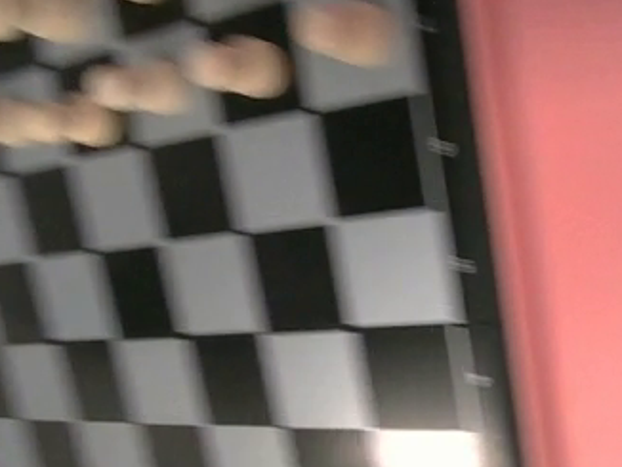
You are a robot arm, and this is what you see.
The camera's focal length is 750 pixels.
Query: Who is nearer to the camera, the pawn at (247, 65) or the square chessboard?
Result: the pawn
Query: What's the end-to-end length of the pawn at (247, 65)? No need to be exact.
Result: 3 centimetres
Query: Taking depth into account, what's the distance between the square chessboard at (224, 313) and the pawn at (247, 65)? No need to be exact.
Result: 8 centimetres
